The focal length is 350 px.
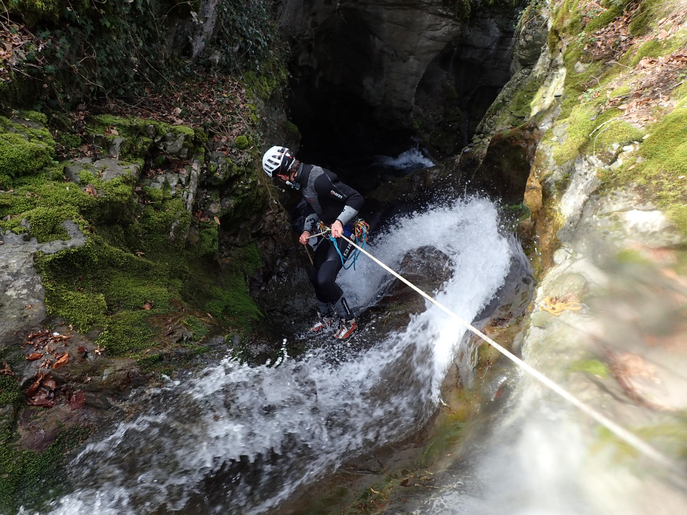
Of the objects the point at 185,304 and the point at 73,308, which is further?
the point at 185,304

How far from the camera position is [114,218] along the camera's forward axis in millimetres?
4543

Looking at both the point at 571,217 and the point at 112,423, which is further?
the point at 571,217

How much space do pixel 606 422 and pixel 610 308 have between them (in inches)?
50.5

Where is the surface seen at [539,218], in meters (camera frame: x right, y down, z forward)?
(3.32, -0.67, 6.01)

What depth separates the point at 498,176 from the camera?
827cm

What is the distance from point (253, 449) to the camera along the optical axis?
3.71 m

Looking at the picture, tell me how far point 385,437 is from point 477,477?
1.41m

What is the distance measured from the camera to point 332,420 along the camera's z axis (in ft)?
14.5

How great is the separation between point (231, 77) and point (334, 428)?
7929 mm

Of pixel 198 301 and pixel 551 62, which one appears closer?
pixel 198 301

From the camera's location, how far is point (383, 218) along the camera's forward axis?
10.7m

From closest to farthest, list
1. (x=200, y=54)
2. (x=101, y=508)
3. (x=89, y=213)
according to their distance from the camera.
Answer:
(x=101, y=508)
(x=89, y=213)
(x=200, y=54)

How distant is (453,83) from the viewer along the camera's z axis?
55.6 feet

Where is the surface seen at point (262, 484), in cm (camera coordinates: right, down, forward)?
(-80, 224, 349)

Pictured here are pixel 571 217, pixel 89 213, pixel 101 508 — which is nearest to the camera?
pixel 101 508

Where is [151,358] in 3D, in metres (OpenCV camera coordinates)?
(-2.06, 1.08, 3.79)

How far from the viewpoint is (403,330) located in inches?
241

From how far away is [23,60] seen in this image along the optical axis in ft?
14.4

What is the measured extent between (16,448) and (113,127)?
440 cm

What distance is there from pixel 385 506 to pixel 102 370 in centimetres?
296

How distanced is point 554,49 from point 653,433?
28.1ft

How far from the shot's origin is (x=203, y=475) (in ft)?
11.0
